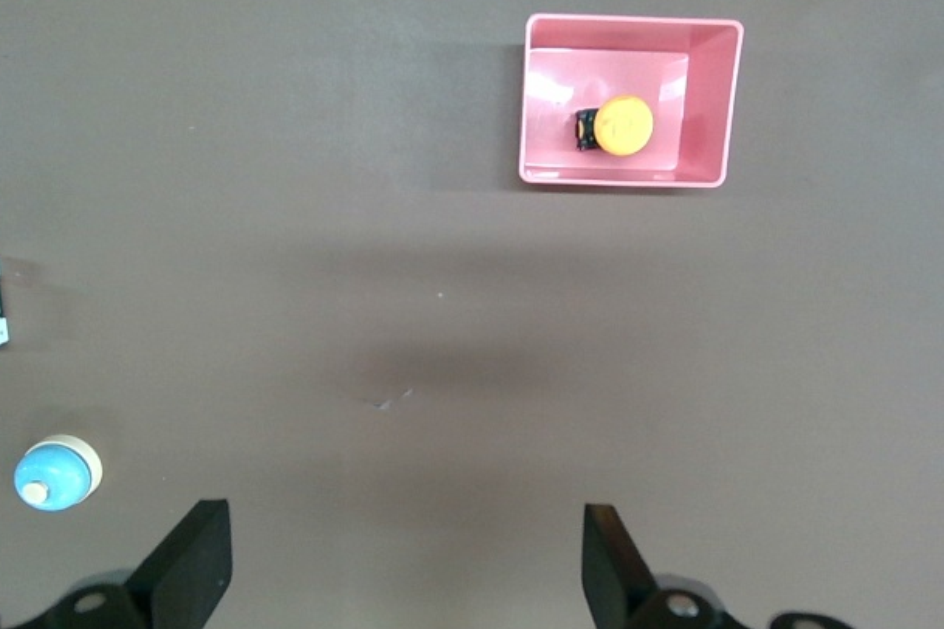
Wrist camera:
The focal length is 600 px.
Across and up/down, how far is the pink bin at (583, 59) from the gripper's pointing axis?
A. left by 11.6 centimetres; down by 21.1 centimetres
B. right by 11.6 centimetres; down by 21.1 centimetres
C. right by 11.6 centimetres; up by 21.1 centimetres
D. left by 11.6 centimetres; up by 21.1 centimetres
C
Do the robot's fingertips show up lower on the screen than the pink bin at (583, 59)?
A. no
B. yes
B
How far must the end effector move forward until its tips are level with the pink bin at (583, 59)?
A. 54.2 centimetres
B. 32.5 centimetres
B
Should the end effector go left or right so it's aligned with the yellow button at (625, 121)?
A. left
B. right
B
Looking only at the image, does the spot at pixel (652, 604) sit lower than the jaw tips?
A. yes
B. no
A
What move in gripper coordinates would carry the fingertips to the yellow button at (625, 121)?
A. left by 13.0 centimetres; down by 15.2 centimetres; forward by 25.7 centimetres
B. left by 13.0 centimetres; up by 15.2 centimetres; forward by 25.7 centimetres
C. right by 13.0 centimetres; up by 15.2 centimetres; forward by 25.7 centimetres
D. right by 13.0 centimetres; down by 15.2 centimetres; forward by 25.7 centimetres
C
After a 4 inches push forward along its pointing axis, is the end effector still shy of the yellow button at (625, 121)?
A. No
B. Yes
B
